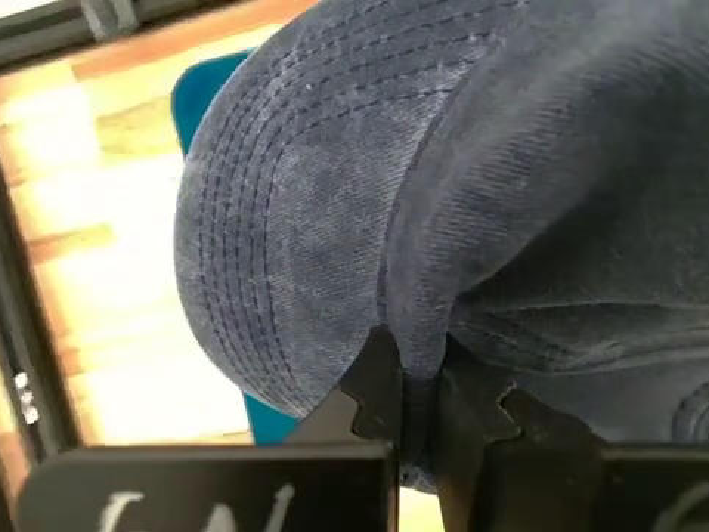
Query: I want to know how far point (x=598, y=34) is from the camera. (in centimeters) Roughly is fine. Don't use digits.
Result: Eight centimetres.
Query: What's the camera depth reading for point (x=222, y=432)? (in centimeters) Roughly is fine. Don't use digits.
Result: Twenty-eight centimetres.
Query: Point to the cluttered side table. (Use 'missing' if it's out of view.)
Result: missing
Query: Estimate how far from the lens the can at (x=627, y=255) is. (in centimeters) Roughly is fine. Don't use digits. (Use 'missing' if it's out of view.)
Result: missing
